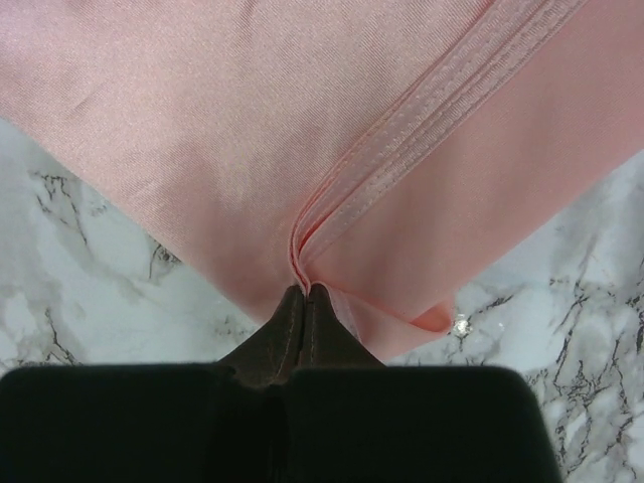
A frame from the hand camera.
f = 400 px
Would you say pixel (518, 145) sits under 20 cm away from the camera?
Yes
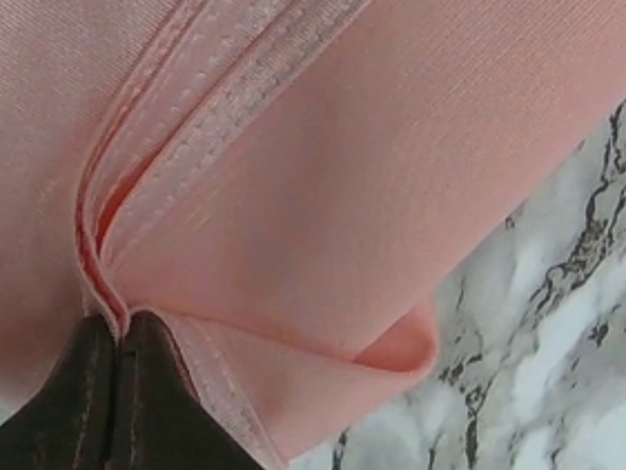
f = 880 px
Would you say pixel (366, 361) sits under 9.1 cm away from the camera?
No
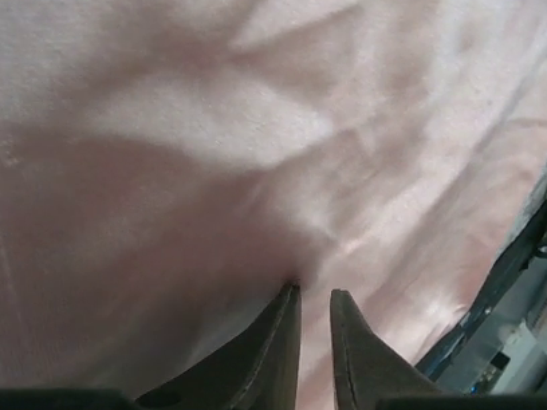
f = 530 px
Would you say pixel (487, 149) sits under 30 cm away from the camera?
Yes
